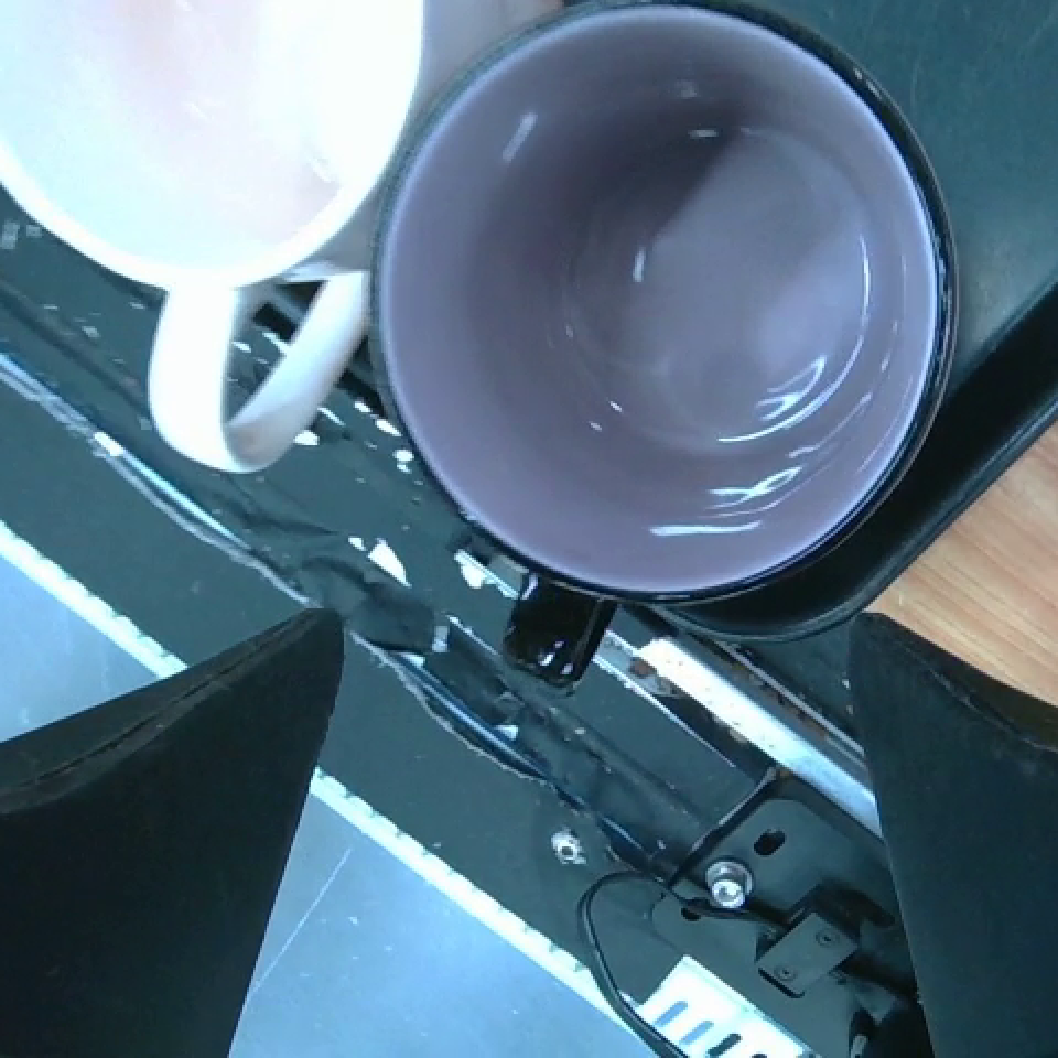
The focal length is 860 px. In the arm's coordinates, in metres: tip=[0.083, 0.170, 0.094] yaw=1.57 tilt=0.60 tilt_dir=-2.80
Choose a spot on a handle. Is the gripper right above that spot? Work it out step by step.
Handle: pixel (201, 320)
Going straight down, the gripper lands at: (607, 609)
Offset right in the image ≈ -0.073 m
Offset up in the image ≈ 0.052 m
Image right, in the arm's axes = (cos(yaw), sin(yaw)) = (cos(1.57), sin(1.57)) = (0.001, 1.000)
Image up, in the arm's axes = (-sin(yaw), cos(yaw)) = (-1.000, 0.001)
Move = offset right × image right + offset up × image up = -0.073 × (0.001, 1.000) + 0.052 × (-1.000, 0.001) = (-0.052, -0.073) m
New position = tip + move = (0.083, 0.170) + (-0.052, -0.073) = (0.031, 0.097) m
Distance to move = √((-0.052)² + (-0.073)²) = 0.090 m
Lined up (within 0.02 m)? 0.090 ≥ 0.02, so no
